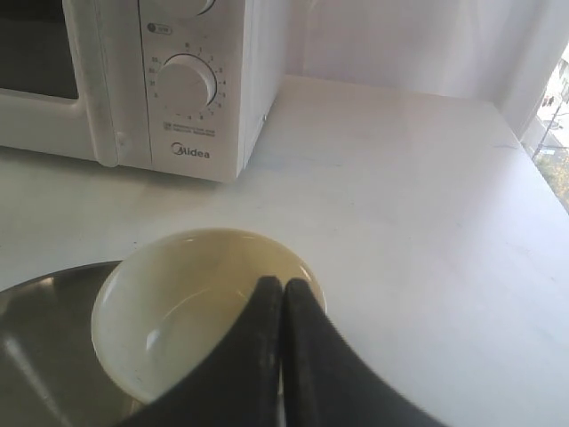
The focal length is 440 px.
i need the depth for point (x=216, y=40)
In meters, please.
Somewhere near 0.34 m.

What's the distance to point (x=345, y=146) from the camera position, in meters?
About 0.56 m.

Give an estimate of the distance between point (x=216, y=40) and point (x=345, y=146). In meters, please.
Estimated: 0.27 m.

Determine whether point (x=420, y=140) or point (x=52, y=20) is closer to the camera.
Point (x=52, y=20) is nearer the lens.

